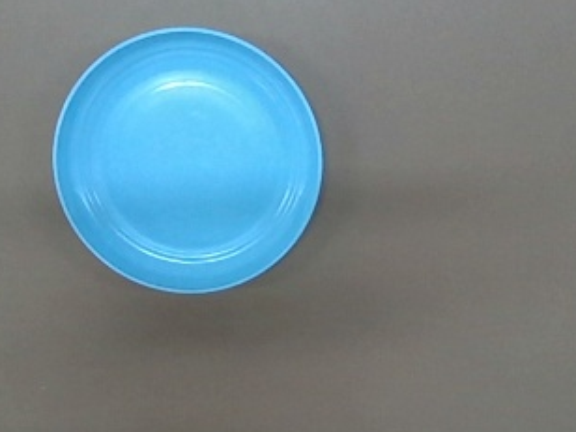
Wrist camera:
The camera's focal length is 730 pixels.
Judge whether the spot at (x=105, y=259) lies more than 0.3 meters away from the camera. yes
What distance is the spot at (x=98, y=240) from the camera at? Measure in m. roughly 0.539 meters
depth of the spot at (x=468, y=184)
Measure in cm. roughly 56.7 centimeters
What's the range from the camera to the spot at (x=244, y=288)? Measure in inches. roughly 22.6 inches
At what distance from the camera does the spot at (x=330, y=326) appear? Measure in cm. roughly 58.6 centimeters
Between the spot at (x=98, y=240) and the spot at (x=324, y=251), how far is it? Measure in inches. roughly 6.9 inches
